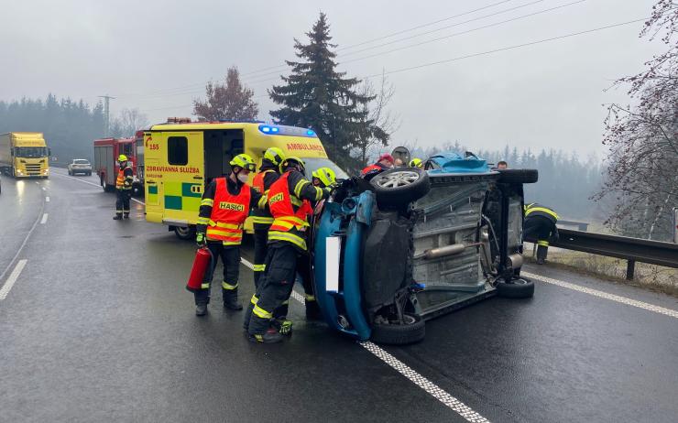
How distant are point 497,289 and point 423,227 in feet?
6.04

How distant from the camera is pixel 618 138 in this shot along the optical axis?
1338cm

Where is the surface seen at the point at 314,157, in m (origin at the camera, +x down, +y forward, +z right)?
(-1.17, 11.12, -0.53)

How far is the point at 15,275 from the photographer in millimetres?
7895

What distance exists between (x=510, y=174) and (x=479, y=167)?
56 cm

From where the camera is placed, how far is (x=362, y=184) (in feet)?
16.5

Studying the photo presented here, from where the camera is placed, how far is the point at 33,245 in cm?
1057

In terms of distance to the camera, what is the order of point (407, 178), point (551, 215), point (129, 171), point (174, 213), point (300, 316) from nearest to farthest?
point (407, 178)
point (300, 316)
point (551, 215)
point (174, 213)
point (129, 171)

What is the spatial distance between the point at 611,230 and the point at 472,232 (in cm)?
1541

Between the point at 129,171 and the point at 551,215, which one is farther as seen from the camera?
the point at 129,171

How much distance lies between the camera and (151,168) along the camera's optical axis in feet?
38.2

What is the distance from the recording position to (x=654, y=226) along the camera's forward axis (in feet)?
61.6

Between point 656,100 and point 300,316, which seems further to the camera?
point 656,100

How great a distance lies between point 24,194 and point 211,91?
76.1 feet

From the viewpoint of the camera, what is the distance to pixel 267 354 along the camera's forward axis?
4.74 m

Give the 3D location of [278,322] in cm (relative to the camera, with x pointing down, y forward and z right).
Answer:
(116, 532, -64)

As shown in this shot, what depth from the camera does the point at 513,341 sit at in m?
5.11

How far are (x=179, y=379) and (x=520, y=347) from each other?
10.4 feet

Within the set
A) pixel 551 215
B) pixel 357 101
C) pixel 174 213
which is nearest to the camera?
pixel 551 215

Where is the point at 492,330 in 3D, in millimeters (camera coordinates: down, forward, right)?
(1264, 5398, 1623)

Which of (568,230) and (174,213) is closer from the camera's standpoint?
(568,230)

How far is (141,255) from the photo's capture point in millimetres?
9570

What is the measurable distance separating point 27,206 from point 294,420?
18.8 meters
